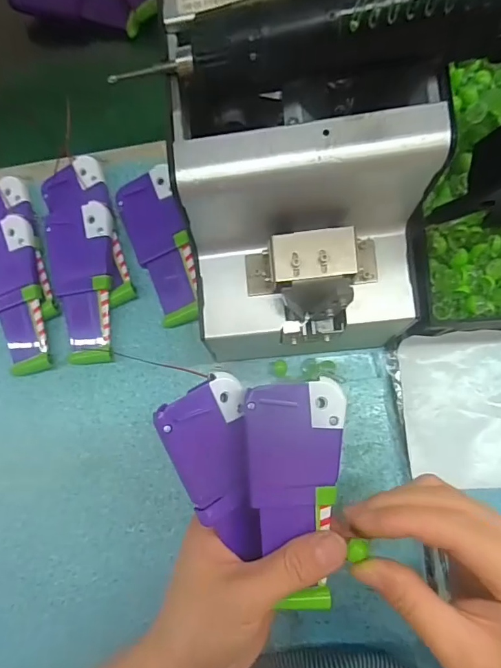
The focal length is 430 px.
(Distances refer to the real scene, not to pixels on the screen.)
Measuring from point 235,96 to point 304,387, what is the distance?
0.19m

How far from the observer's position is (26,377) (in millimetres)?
342

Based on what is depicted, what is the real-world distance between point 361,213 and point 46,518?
1.019ft

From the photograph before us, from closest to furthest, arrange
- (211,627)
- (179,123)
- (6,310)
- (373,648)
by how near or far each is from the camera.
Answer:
1. (211,627)
2. (179,123)
3. (373,648)
4. (6,310)

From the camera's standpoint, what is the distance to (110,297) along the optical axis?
1.112ft

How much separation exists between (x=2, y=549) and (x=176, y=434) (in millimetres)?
226

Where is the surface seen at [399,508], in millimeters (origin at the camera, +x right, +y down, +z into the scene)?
(69, 82, 198)

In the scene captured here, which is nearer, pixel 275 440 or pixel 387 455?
pixel 275 440

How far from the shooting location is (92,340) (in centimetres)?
33.3

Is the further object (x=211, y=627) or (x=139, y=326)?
(x=139, y=326)

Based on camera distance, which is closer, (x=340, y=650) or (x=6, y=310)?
(x=340, y=650)

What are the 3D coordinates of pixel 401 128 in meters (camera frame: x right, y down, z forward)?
(0.064, -0.086, 0.209)

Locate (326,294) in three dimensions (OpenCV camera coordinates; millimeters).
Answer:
(42, -20, 251)

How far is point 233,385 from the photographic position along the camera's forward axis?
23.1 cm

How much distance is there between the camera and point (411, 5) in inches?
7.61

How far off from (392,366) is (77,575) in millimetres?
285

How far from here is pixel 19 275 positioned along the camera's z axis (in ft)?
1.11

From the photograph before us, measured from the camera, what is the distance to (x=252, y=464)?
0.711ft

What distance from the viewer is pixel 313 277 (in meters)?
0.24

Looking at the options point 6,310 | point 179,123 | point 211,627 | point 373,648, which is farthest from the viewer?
point 6,310

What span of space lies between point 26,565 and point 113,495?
0.09m

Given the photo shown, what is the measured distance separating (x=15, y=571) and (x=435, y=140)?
0.39m

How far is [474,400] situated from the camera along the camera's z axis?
1.047ft
